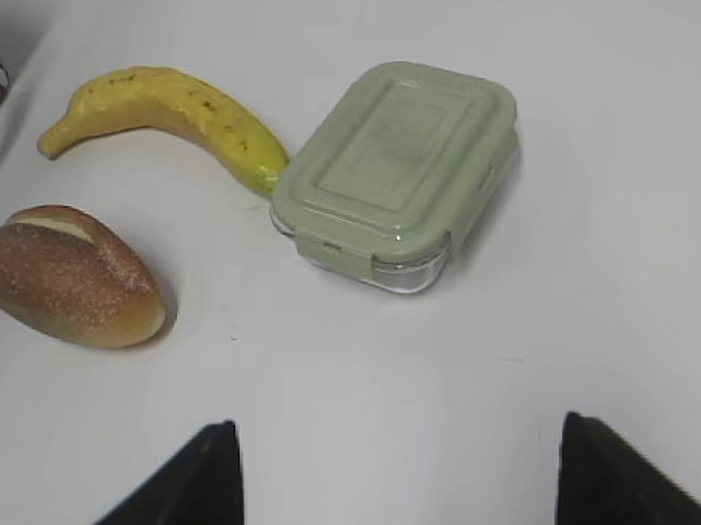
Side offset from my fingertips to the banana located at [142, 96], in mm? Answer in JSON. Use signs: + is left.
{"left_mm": 159}
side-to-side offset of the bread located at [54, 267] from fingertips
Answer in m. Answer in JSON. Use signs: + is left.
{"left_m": 0.167}
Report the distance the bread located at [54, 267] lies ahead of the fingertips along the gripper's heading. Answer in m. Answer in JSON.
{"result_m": 0.258}
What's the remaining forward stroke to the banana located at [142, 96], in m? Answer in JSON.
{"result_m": 0.414}
